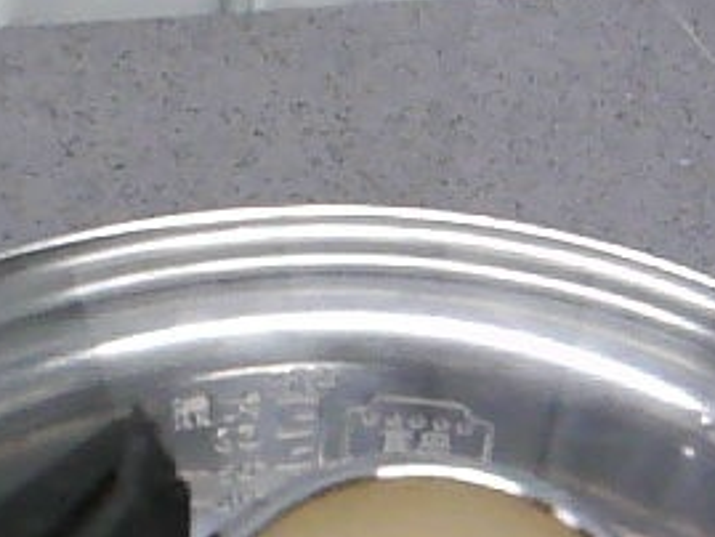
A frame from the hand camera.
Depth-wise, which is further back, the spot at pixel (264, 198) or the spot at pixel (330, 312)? the spot at pixel (264, 198)
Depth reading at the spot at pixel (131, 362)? 21.9 cm
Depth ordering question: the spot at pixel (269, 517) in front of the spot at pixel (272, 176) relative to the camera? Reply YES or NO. YES
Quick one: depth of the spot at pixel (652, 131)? 49.0 cm
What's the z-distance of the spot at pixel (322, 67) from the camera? 50.5 cm
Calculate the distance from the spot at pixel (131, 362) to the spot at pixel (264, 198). 23.0 cm
